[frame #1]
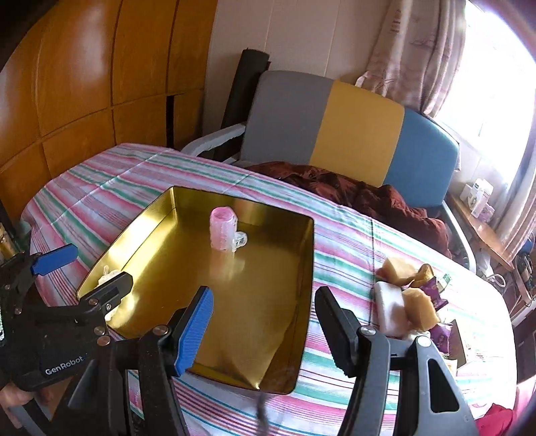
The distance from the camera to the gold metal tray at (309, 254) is 30.2 centimeters.
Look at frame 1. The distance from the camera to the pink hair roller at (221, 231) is 30.8 centimeters.
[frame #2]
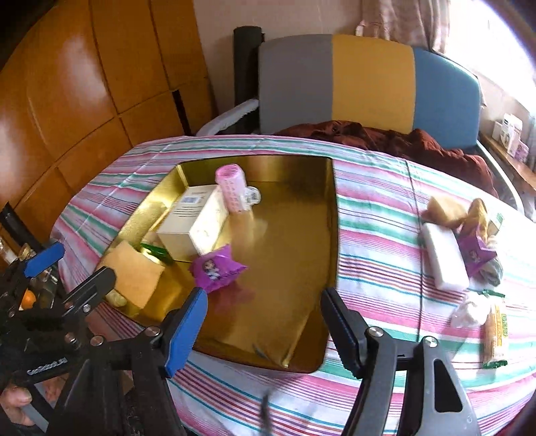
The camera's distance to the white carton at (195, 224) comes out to 22.2 centimeters.
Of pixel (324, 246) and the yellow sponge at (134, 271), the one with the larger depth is pixel (324, 246).
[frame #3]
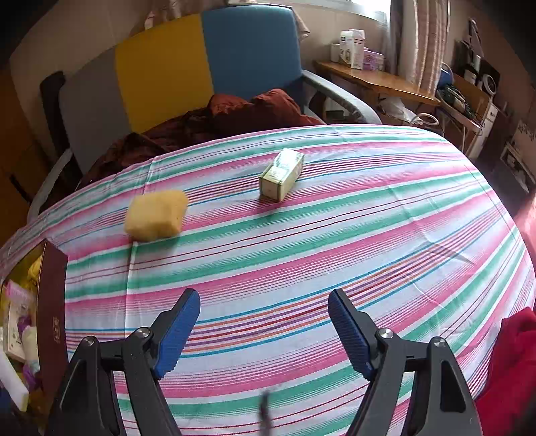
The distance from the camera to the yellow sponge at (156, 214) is 20.8 centimeters.
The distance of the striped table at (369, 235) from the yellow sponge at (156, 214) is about 24.7 centimeters.
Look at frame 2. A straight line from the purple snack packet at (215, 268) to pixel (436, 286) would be 26.0 centimeters long.
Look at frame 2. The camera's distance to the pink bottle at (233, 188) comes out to 27.1 centimeters.
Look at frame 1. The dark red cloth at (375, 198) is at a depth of 74.0 centimeters.
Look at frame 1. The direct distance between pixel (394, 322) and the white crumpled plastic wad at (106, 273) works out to 44.2 centimeters.
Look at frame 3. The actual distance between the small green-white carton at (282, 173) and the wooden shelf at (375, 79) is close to 86.3 centimeters.
